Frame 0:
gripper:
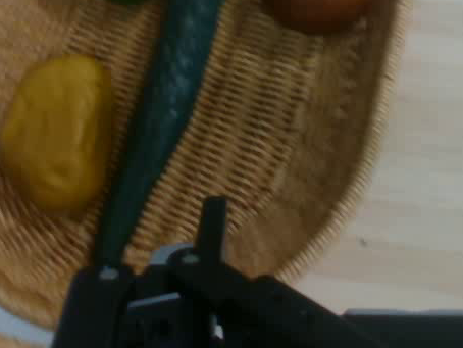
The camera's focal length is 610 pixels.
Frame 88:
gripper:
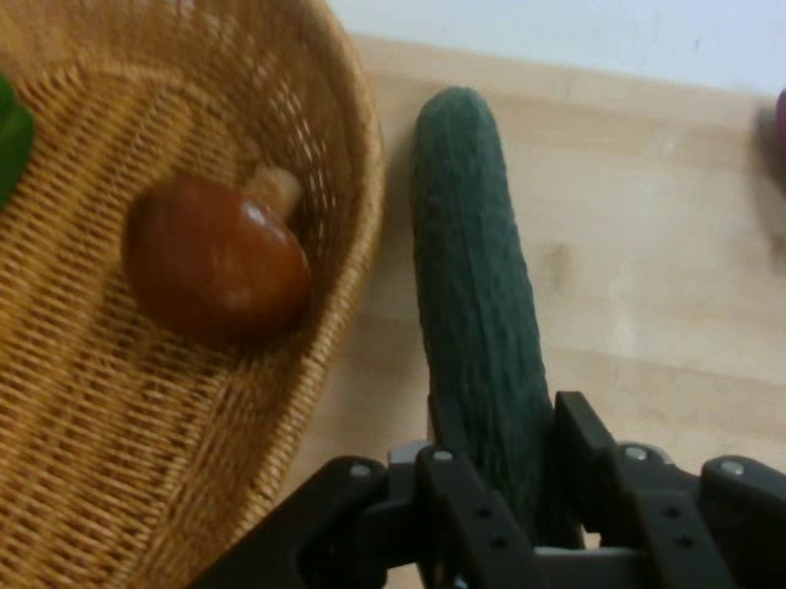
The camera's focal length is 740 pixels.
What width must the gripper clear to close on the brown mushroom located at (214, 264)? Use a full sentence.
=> The brown mushroom located at (214, 264) has a width of 6.6 centimetres.
